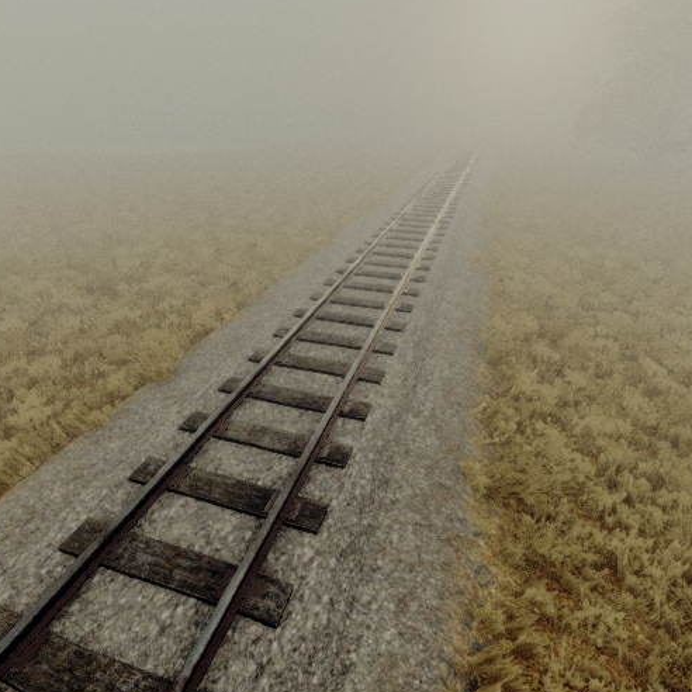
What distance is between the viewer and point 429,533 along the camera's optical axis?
5.19m

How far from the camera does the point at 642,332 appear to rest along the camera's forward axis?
34.2 ft

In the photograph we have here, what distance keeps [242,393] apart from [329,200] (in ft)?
66.1

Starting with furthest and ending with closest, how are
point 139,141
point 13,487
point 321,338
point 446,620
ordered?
point 139,141 → point 321,338 → point 13,487 → point 446,620

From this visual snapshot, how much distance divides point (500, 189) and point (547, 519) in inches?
1034

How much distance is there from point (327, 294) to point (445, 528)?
658cm

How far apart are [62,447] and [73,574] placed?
10.9ft

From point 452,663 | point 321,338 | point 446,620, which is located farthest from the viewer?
point 321,338

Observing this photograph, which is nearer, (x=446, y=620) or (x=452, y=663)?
(x=452, y=663)

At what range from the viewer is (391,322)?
979 centimetres

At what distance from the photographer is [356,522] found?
5.15 metres

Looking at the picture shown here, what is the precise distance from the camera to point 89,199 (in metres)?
25.1

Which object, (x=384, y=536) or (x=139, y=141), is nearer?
(x=384, y=536)

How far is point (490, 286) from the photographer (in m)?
13.3

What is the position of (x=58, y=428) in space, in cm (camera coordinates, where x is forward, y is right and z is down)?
(670, -446, 127)

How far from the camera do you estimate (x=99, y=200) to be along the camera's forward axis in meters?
23.9

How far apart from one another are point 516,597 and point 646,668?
123 cm

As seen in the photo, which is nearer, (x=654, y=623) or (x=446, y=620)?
(x=446, y=620)

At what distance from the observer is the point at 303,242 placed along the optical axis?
16139mm

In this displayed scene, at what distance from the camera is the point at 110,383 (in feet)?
25.4

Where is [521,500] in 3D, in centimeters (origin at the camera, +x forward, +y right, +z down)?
(628, 238, 211)
